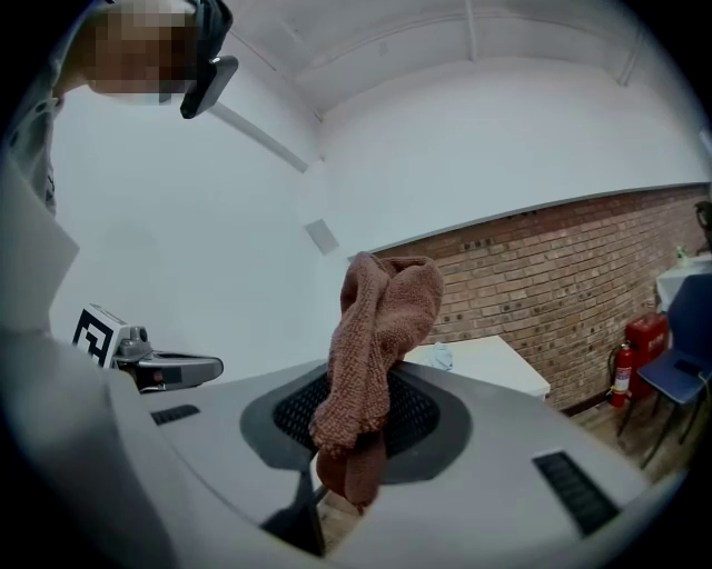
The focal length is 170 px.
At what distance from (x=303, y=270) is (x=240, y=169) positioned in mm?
690

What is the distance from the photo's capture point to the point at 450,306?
3.110 feet

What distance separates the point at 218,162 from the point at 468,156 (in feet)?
4.583

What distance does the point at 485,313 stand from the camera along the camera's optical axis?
0.845 metres

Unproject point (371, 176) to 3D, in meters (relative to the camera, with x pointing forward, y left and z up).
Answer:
(1.075, -0.086, 0.731)

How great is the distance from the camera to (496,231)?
83.2 centimetres

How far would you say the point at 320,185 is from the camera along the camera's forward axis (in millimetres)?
1115

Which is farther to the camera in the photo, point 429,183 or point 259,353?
point 429,183

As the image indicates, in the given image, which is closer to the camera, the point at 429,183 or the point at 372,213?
the point at 429,183

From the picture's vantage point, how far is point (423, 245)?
1.047 meters

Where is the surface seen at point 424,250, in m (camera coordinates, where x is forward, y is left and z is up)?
(1.043, -0.425, 0.190)

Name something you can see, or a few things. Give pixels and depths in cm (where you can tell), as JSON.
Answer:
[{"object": "brick wall", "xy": [580, 268]}, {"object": "red extinguisher", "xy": [621, 378]}, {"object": "cloth", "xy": [373, 346]}, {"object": "white table", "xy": [478, 361], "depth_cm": 58.7}]

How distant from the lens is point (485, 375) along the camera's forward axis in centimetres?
47.1

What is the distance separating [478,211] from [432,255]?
1.240ft

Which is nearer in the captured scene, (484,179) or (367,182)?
(484,179)

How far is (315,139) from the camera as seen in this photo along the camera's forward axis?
4.386 ft

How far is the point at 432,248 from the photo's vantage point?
1019 mm

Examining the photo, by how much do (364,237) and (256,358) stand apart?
2.959 ft
